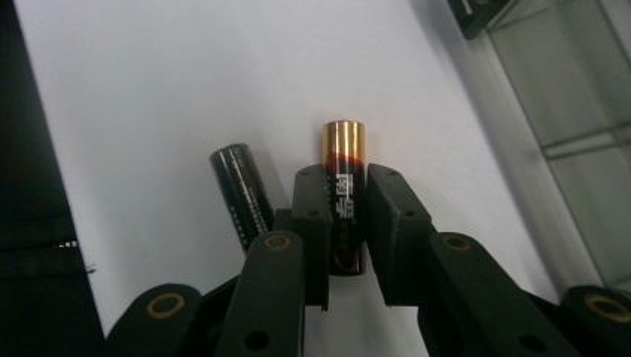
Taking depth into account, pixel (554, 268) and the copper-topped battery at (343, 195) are 0.08 metres apart.
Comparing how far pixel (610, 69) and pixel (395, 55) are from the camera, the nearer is pixel (610, 69).
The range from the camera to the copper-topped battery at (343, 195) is 0.09 metres.
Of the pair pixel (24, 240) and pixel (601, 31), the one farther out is pixel (24, 240).
